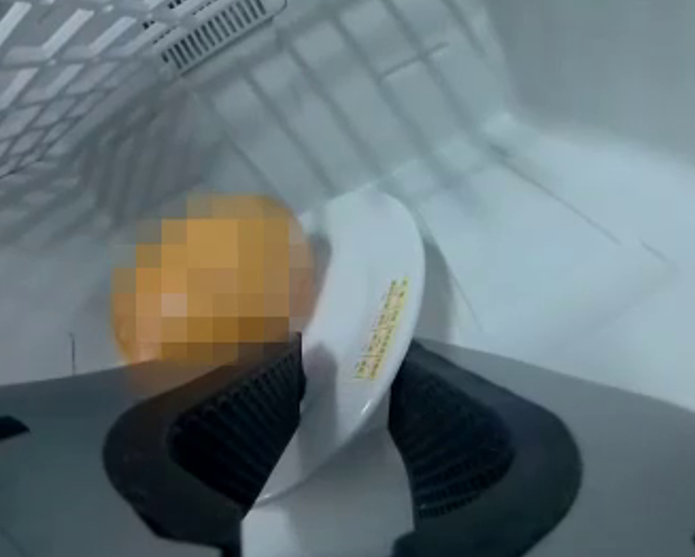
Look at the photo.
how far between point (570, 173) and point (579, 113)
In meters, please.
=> roughly 0.040 m
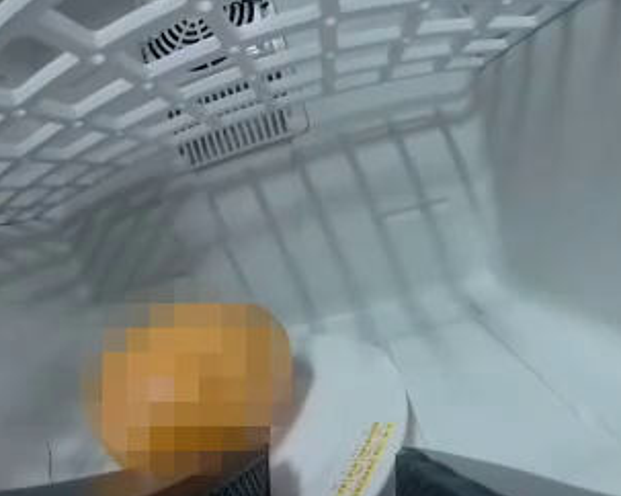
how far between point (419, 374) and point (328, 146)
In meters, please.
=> roughly 0.164 m
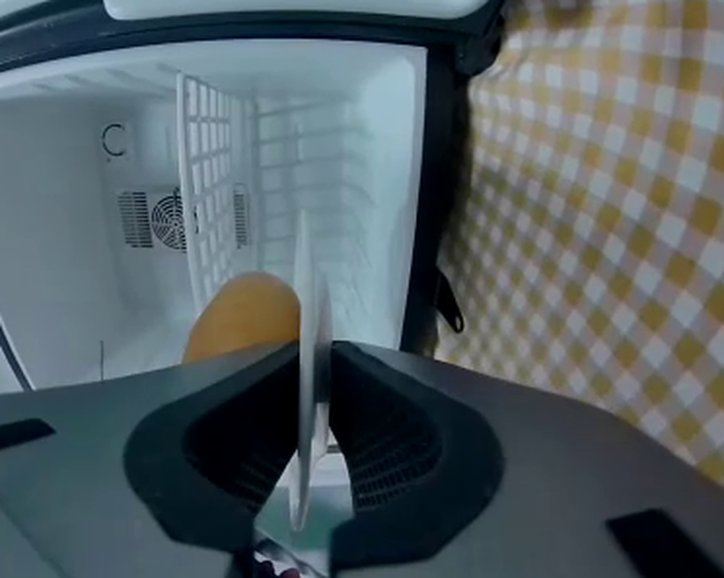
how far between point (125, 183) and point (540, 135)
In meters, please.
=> roughly 0.487 m
